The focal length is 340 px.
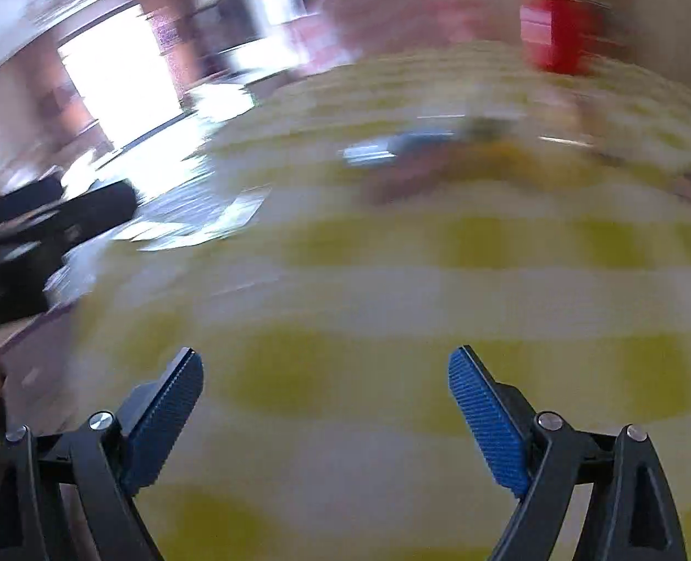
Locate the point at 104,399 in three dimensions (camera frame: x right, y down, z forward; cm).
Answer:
(-19.0, 9.9, 20.7)

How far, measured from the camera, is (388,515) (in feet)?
0.433

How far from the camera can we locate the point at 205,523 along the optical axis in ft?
0.454

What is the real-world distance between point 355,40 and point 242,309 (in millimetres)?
1194

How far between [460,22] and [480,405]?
150.9 centimetres

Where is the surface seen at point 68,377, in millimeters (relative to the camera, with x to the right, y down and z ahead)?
(-259, 98, 230)

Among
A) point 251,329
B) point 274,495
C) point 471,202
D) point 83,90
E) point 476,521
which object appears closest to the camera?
point 476,521

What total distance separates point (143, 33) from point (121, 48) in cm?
36.7

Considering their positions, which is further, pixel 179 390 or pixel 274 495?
pixel 274 495

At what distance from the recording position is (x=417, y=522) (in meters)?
0.127

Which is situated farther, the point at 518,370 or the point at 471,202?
the point at 471,202

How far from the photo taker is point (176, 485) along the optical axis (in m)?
0.156

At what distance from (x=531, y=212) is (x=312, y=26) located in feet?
3.871

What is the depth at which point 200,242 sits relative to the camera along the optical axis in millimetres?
325

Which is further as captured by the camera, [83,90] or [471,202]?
[83,90]

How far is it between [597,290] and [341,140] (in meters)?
0.354

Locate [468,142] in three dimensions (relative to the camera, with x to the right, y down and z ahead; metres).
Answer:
(0.124, -0.136, 0.302)

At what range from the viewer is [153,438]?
2.80 inches

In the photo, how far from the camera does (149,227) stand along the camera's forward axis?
0.379 m

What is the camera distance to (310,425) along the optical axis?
174mm

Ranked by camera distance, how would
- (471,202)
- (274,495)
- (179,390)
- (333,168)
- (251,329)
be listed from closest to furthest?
(179,390) < (274,495) < (251,329) < (471,202) < (333,168)

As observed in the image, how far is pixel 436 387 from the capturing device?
17.5 centimetres

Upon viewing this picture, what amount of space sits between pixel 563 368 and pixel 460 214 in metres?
0.154
